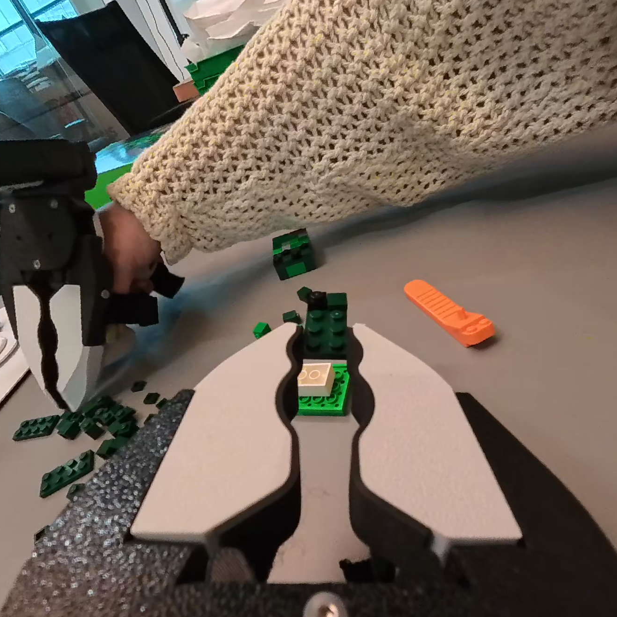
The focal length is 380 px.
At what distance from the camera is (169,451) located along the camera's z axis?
0.076m

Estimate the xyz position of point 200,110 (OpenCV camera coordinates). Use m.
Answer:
(-0.073, -0.133, 0.285)

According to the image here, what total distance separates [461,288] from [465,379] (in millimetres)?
76

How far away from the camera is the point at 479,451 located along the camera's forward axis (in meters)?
0.074

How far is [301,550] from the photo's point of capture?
0.481ft

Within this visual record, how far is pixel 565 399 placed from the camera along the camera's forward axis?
0.161 meters

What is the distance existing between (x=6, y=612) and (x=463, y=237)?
30.1 cm

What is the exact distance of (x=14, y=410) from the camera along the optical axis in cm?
30.5

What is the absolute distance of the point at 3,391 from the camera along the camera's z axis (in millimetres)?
327

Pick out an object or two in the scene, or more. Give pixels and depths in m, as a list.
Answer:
- small build (327, 333): 0.139 m

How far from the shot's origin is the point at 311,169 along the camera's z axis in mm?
295

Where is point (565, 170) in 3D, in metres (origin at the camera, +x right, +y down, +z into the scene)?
(0.210, -0.107, 0.313)

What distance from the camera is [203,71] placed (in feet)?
2.482
